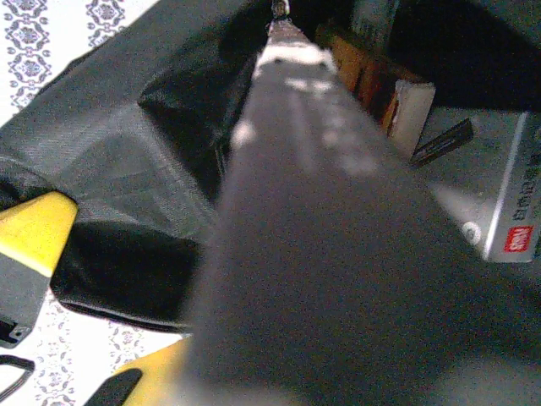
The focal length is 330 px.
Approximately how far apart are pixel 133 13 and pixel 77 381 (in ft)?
2.455

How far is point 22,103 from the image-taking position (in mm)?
612

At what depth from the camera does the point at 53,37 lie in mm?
624

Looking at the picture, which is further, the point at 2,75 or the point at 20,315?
the point at 2,75

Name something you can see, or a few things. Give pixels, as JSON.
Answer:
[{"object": "red label", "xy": [518, 239]}]

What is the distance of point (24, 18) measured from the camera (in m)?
0.608

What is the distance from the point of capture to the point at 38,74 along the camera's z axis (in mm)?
619

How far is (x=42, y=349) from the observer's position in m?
0.633

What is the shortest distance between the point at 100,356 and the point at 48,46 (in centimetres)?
61.3

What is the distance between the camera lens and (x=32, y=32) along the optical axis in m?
0.612

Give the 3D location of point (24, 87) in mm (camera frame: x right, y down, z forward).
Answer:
(-458, -222, 613)

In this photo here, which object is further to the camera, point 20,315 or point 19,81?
point 19,81

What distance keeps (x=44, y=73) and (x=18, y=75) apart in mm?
43

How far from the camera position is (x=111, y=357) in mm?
674

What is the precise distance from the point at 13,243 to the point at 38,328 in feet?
1.997

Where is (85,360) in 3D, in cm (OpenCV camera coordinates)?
(-37.1, 30.9, 65.9)

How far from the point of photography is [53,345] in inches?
25.18
